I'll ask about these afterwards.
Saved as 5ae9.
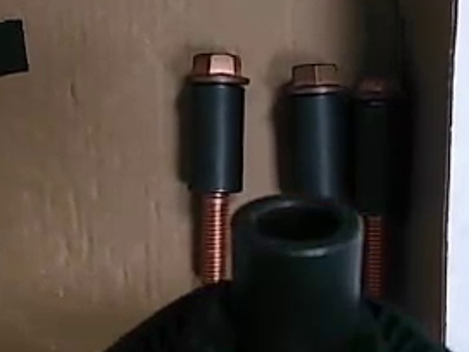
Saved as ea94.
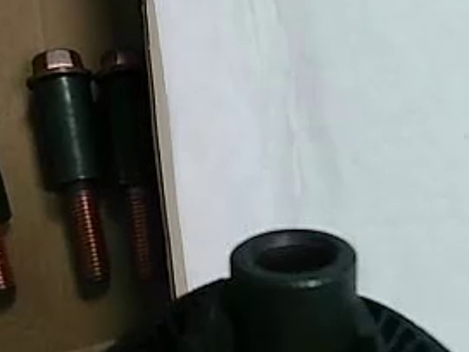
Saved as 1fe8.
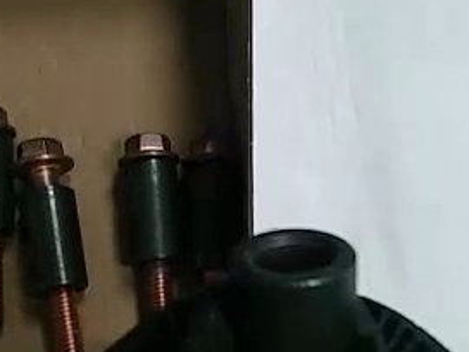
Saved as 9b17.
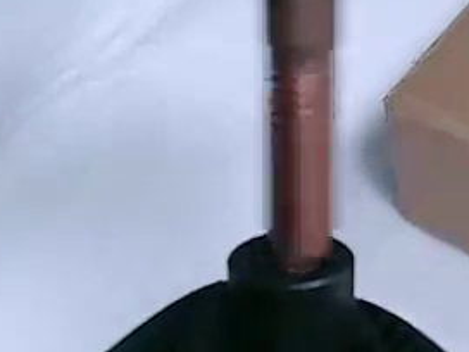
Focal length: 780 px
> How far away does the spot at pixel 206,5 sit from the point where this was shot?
0.417 m
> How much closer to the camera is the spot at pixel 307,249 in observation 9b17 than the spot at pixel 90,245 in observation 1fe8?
0.141 m
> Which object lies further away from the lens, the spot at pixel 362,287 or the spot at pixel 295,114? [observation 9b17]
The spot at pixel 362,287
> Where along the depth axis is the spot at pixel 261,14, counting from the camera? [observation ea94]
0.264 m
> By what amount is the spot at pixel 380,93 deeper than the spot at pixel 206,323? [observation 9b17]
0.219 m
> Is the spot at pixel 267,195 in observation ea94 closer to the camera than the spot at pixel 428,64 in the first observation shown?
No
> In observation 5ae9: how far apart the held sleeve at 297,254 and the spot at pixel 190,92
0.135 m
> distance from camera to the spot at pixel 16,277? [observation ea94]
0.250 m
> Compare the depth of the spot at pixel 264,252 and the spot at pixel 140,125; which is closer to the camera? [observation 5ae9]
The spot at pixel 264,252
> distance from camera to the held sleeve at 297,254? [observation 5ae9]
0.116 m
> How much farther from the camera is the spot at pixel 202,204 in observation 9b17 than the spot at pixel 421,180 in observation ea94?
0.082 m
